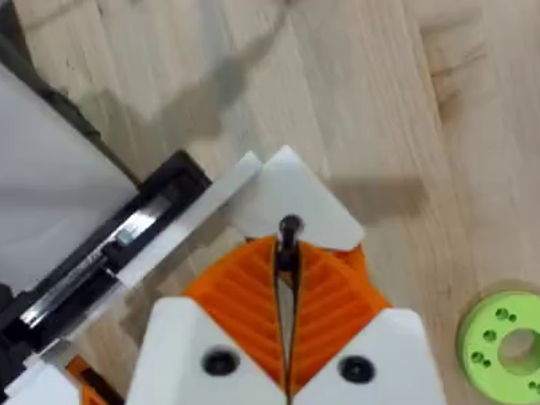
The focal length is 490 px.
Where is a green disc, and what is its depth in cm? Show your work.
Pixel: (517, 380)
Edges: (519, 293), (519, 404)
Size in the image = 404 - 293 = 111 px
Actual size ≈ 8.8 cm
Depth = focal length * actual size / size in the image = 490 * 8.8 / 111 = 38.8 cm
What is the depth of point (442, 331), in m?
0.394
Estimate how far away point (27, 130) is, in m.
0.139
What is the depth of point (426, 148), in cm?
37.8
